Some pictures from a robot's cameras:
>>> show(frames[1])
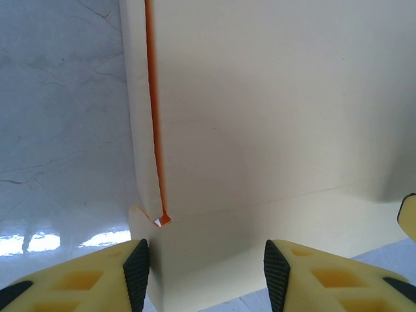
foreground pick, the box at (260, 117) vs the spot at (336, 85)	the box at (260, 117)
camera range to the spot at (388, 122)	7 inches
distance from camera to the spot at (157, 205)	4 inches
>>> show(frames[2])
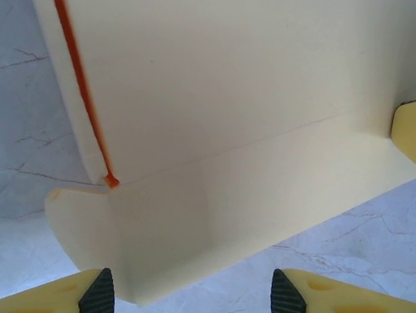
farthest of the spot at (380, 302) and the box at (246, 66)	the box at (246, 66)
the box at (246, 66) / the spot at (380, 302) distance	3 inches
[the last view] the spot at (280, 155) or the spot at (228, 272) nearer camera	the spot at (280, 155)
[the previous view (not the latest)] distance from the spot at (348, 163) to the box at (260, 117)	3 inches
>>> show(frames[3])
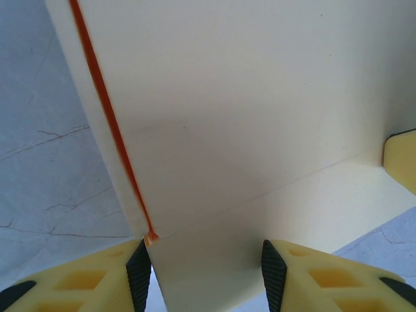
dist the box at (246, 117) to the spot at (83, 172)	3 inches
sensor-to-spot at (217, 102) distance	3 inches
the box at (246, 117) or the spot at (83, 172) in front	the box at (246, 117)
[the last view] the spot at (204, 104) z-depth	3 inches
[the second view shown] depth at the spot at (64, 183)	5 inches
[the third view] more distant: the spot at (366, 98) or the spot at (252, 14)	the spot at (366, 98)
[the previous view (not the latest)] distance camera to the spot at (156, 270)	4 inches
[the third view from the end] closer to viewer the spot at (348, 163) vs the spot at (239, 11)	the spot at (239, 11)
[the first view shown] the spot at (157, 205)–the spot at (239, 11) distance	4 inches
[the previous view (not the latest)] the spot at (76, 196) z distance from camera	4 inches
